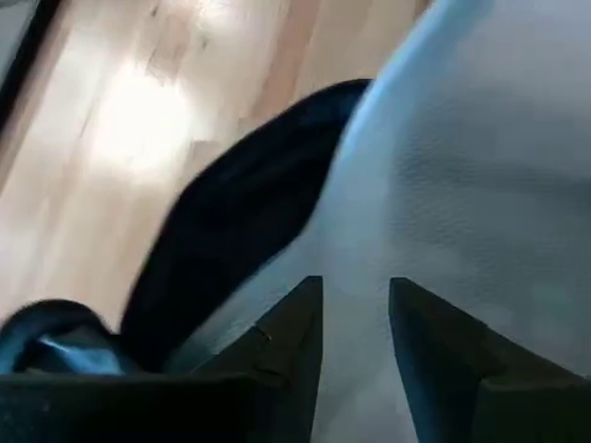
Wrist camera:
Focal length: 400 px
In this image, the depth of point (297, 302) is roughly 3.4 inches.
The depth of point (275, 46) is 12.5 inches.
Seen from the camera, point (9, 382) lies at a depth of 1.4 inches.
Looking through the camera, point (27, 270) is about 15.4 inches away.
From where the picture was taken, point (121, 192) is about 14.0 inches away.
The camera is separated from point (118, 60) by 16.6 inches.
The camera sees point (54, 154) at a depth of 16.8 inches.
